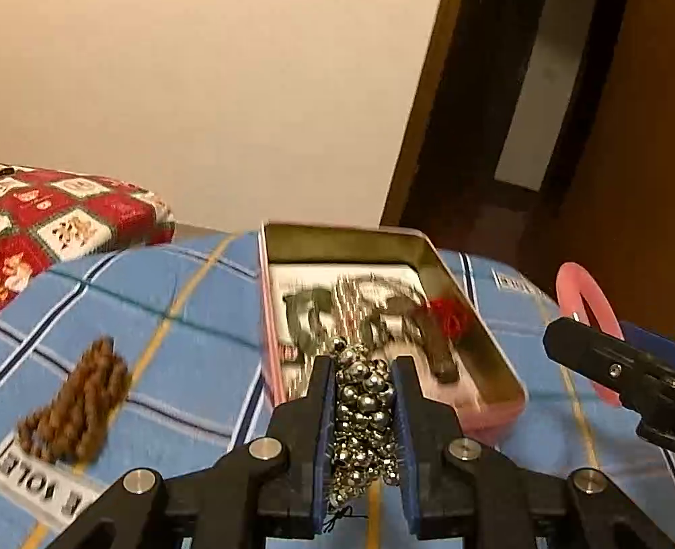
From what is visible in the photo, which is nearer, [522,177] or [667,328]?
[667,328]

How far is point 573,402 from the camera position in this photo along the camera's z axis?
283 mm

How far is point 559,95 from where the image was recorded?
103.18 inches

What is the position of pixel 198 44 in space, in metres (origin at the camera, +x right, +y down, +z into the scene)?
(-0.453, -0.724, 1.120)

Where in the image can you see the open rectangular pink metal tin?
[481, 408]

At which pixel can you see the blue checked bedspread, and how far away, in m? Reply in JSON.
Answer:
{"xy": [195, 284], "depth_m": 0.321}

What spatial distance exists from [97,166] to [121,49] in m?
0.443

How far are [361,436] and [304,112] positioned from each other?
1.277m

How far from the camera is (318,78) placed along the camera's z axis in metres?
1.195

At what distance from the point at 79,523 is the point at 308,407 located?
57 millimetres

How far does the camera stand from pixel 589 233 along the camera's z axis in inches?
54.87

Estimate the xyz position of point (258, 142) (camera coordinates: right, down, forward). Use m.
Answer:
(-0.264, -0.431, 1.303)

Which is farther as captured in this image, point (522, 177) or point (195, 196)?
point (522, 177)

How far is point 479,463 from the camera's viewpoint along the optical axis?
7.1 centimetres

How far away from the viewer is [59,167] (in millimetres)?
1305

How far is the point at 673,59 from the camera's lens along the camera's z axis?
0.896 meters

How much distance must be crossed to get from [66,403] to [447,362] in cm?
25.2

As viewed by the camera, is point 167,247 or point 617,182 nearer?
point 167,247

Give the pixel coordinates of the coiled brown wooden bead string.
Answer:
(76, 404)

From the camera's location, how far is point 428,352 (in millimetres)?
302
